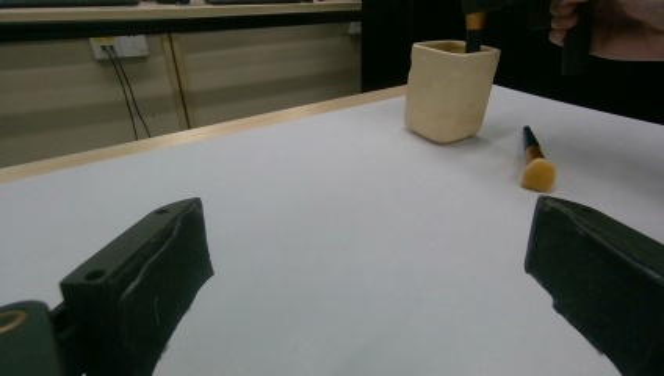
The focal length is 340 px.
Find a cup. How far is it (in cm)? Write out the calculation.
Location: (450, 75)
Opposite edges: (407, 84), (487, 99)
Span in the image = √((487 − 407)² + (99 − 84)²) = 81 px
Real span ≈ 9.7 cm
Depth = focal length × real span ÷ span in the image = 340 × 9.7 ÷ 81 = 40.7 cm
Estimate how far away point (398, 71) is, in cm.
141.4
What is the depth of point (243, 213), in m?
0.293
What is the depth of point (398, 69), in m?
1.413
